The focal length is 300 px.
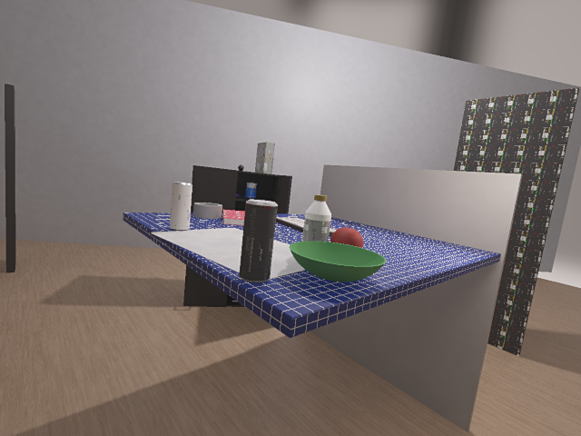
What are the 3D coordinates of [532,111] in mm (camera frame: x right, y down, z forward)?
(1390, -613, 1698)

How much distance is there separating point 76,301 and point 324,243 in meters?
1.86

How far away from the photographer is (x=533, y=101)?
169.5 centimetres

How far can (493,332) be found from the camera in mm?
1840

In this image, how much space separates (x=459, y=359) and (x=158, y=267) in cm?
231.3

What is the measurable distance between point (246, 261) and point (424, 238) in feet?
3.17

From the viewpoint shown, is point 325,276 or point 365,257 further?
point 365,257

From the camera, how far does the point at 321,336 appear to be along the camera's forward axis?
168.9cm

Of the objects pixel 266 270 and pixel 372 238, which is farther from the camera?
pixel 372 238

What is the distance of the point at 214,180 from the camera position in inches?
71.95

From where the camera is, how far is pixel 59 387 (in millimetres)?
1129

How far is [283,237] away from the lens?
2.966ft

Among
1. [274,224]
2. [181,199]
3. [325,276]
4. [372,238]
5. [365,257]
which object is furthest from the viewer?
[372,238]

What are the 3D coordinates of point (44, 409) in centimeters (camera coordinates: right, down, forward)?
(-85.5, 66.3, 102.5)

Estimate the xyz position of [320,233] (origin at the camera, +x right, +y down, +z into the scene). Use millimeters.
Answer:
(72, 38, 704)

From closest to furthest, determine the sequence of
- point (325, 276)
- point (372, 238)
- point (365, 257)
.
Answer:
point (325, 276)
point (365, 257)
point (372, 238)

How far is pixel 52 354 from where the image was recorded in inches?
51.51

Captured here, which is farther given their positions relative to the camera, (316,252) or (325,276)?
(316,252)

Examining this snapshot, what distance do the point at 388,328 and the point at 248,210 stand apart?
46.06 inches

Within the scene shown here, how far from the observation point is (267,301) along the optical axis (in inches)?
16.68

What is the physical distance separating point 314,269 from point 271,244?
3.50 inches

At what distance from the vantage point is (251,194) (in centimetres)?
200.2

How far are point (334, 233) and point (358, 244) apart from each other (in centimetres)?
6.3
